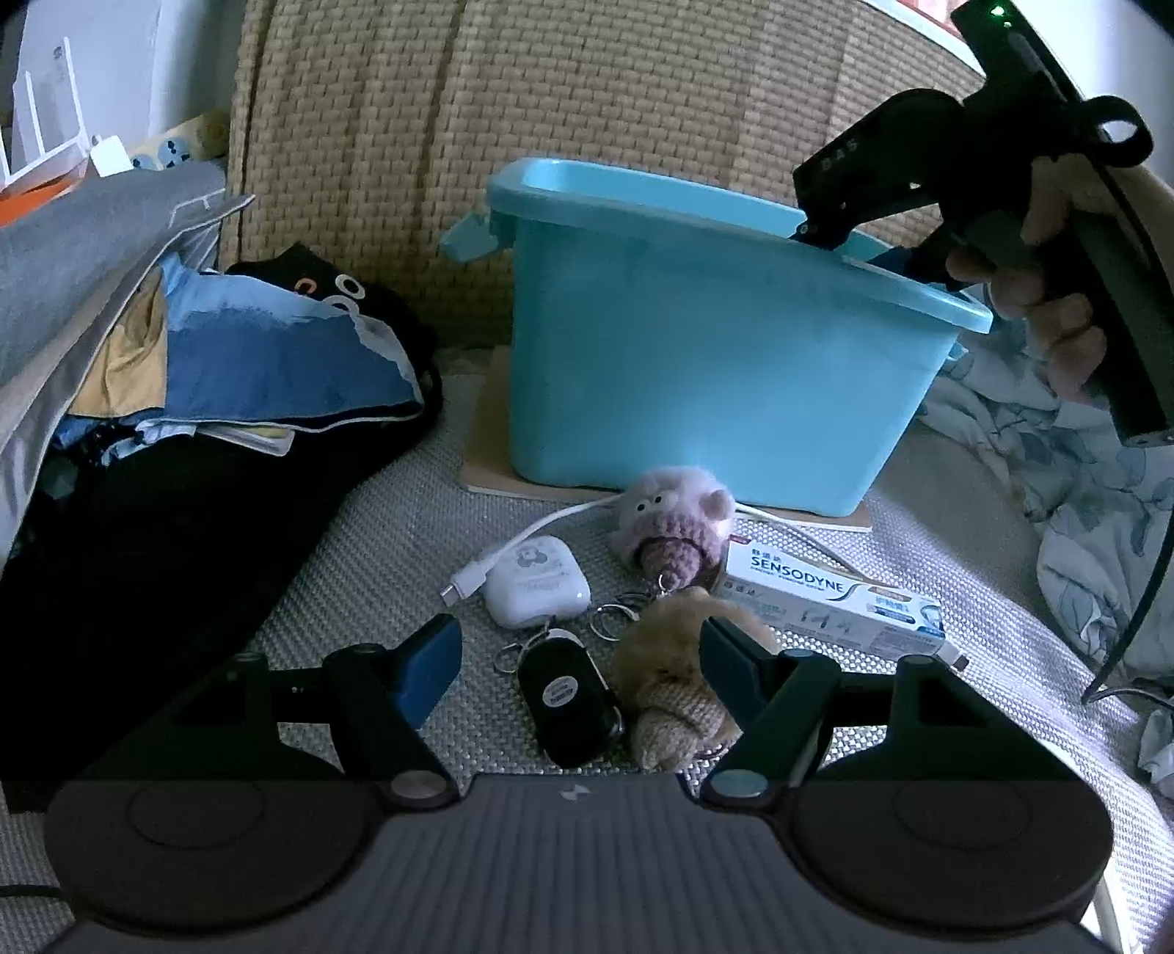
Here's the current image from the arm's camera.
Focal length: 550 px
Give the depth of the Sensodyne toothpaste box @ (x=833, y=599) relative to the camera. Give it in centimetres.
Around 22.5 cm
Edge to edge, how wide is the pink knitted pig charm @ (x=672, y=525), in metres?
Around 0.053 m
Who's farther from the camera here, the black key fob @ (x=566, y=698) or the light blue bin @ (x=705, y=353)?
The light blue bin
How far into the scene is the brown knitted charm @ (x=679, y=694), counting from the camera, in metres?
Around 0.167 m
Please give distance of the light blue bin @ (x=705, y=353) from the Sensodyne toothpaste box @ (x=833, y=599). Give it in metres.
Around 0.126 m
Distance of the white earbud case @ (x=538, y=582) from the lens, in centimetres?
Around 21.8 cm
